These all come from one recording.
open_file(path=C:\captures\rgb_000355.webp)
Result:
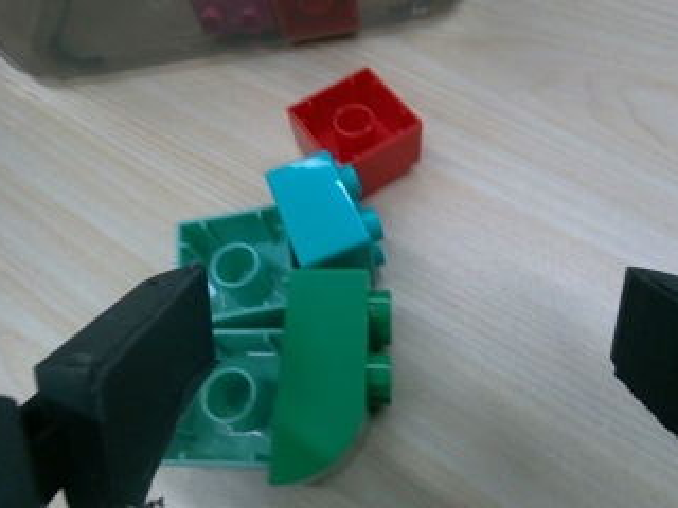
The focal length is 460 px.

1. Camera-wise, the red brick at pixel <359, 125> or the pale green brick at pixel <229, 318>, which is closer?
the pale green brick
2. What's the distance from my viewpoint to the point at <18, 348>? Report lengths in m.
0.148 meters
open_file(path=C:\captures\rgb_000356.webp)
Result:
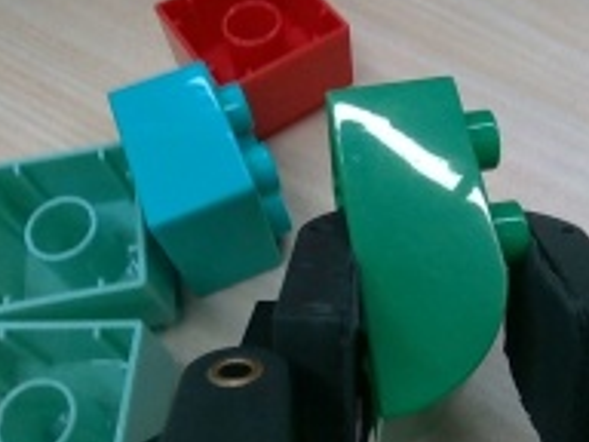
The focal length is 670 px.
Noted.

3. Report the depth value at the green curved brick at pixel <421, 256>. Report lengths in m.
0.083 meters
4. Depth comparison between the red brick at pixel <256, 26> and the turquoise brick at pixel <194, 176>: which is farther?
the red brick
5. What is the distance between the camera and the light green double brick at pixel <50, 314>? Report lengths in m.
0.124 meters
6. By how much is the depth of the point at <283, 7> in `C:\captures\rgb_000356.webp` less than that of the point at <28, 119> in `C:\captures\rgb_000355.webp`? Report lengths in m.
0.032 meters
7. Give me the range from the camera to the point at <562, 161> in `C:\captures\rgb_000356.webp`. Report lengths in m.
0.146 meters
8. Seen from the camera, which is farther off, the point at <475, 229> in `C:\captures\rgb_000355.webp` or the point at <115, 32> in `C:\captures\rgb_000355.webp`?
the point at <115, 32> in `C:\captures\rgb_000355.webp`
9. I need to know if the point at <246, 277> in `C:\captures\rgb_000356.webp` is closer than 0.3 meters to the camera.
yes
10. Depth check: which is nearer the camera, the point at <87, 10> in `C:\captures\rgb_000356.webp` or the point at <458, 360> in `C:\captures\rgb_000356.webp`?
the point at <458, 360> in `C:\captures\rgb_000356.webp`
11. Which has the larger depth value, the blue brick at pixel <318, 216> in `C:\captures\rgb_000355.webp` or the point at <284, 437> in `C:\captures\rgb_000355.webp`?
the blue brick at pixel <318, 216> in `C:\captures\rgb_000355.webp`
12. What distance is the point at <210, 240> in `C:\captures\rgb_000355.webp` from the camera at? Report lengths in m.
0.138 meters
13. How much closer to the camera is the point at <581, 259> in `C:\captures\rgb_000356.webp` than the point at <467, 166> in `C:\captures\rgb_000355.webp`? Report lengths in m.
0.079 meters
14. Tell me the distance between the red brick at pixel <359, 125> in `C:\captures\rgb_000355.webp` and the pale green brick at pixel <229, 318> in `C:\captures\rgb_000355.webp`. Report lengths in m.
0.075 meters
